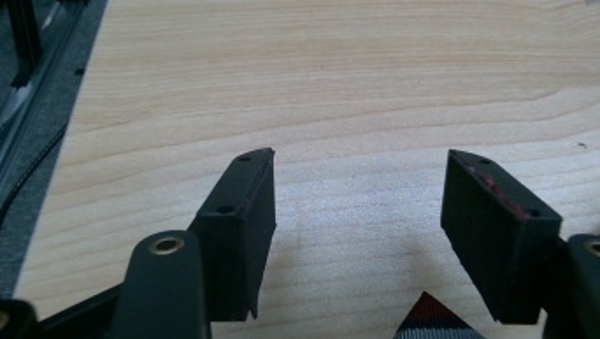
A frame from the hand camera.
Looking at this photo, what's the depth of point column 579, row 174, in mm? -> Approx. 123 mm.
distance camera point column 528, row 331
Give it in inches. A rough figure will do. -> Approx. 4 in.
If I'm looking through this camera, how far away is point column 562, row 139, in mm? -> Approx. 130 mm.
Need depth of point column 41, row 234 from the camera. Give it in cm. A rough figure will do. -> Approx. 12 cm.
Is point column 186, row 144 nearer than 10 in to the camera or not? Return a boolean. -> True
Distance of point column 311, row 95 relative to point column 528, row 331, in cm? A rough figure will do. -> Approx. 10 cm.
